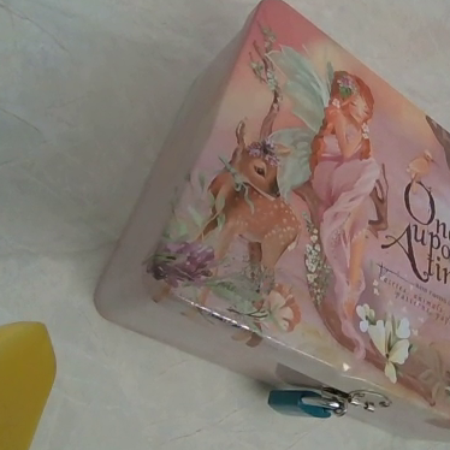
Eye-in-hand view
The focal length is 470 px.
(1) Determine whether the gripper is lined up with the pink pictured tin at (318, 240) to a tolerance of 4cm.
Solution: No
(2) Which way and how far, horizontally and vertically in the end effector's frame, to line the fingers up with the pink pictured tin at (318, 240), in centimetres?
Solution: 1.5cm right, then 5.4cm down.
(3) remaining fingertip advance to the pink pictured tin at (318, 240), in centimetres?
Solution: 11.5cm.
